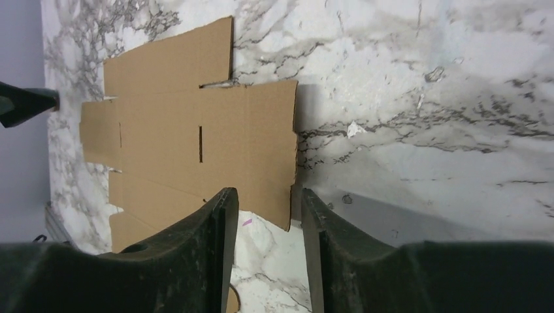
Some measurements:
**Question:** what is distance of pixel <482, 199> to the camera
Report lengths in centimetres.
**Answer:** About 11.2 centimeters from the camera.

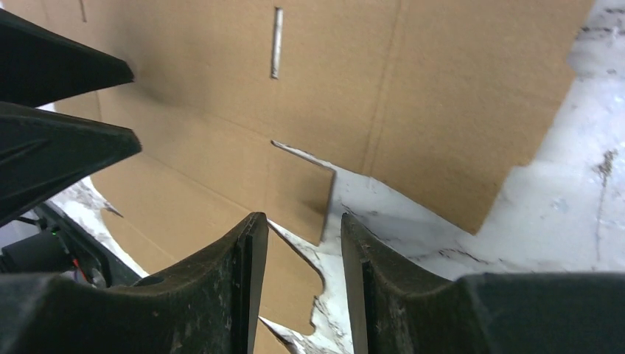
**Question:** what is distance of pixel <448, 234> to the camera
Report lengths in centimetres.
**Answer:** About 12.9 centimeters from the camera.

